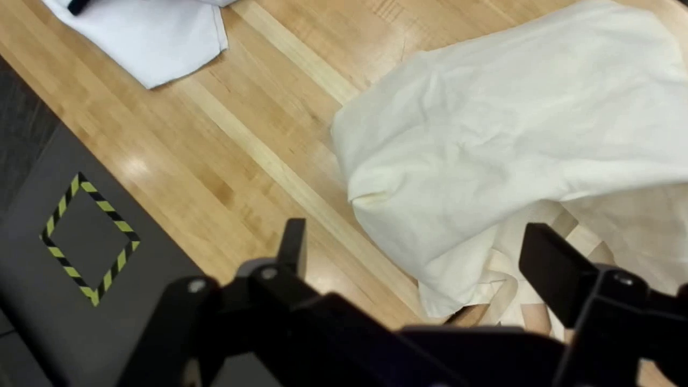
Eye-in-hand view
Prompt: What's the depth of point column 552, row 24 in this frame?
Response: approx. 0.353 m

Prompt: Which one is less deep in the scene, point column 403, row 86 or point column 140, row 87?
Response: point column 403, row 86

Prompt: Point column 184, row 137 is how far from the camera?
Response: approx. 0.554 m

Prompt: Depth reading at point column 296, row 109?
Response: approx. 0.502 m

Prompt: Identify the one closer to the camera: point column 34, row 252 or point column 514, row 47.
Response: point column 514, row 47

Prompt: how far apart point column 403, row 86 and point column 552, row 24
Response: approx. 0.140 m

